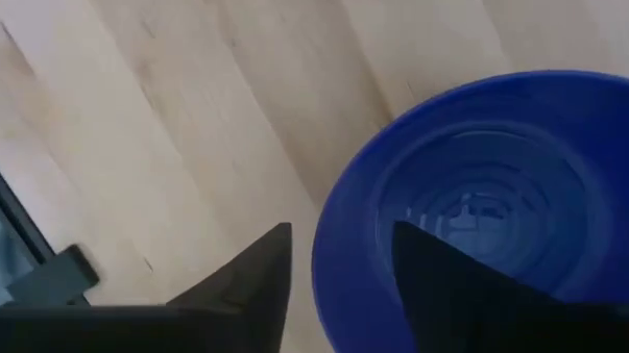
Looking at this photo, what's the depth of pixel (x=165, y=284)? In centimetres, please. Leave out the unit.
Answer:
18.1
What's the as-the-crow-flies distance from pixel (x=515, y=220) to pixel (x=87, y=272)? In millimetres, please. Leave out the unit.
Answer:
213
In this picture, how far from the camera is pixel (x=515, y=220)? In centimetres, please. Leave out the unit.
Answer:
13.0
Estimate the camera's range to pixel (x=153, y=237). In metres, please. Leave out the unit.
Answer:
0.175
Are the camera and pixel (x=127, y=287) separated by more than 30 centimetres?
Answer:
No
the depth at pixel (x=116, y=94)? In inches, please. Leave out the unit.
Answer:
6.2
